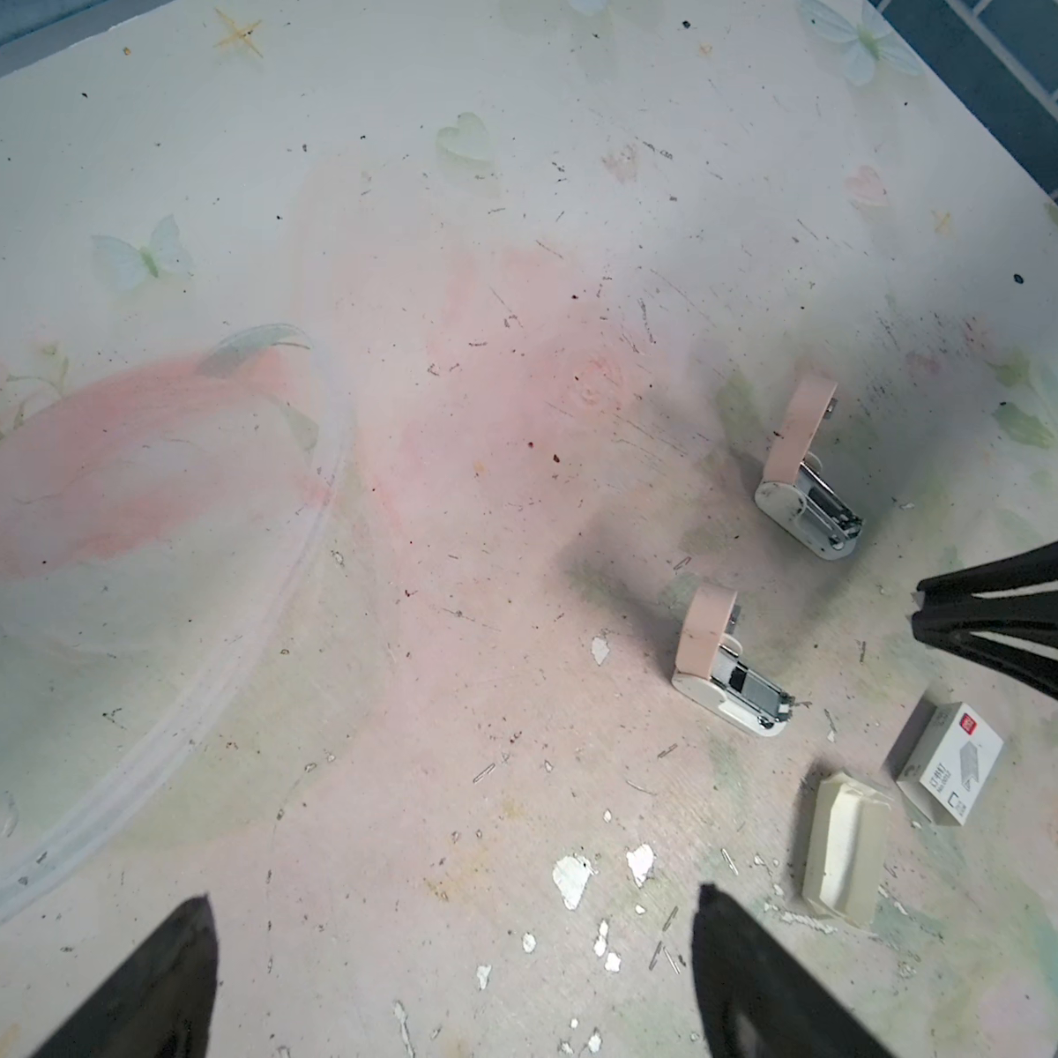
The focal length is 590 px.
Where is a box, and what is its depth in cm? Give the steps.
Location: (946, 773)
Edge pixels: (923, 813), (978, 714)
Span in the image = √((978 − 923)² + (813 − 714)²) = 113 px
Physical span ≈ 6.1 cm
Depth = focal length × physical span ÷ span in the image = 590 × 6.1 ÷ 113 = 31.8 cm
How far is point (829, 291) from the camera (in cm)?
39.9
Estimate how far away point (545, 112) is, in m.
0.374
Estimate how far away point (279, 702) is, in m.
0.260
